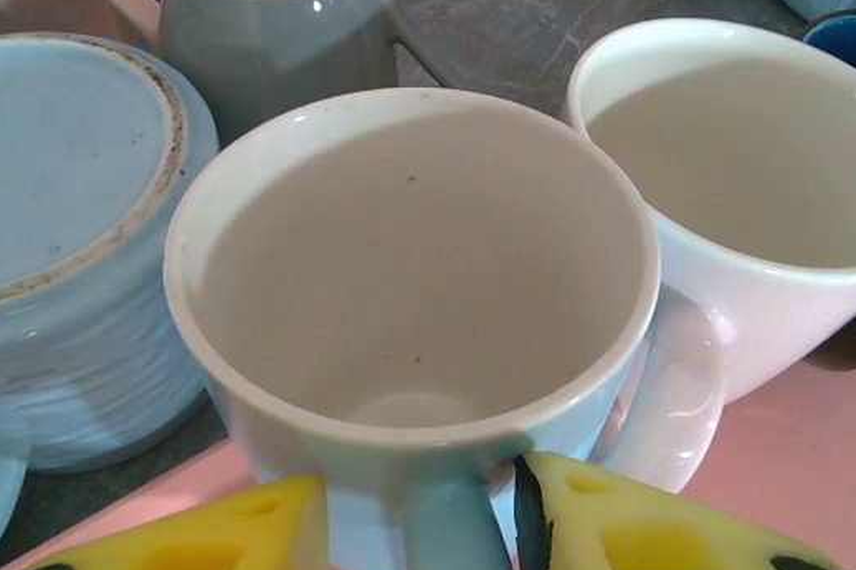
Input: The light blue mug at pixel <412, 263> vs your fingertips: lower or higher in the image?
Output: In the image, the light blue mug at pixel <412, 263> appears higher than the fingertips.
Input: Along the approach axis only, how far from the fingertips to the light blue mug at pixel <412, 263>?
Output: 5.4 cm from the fingertips.
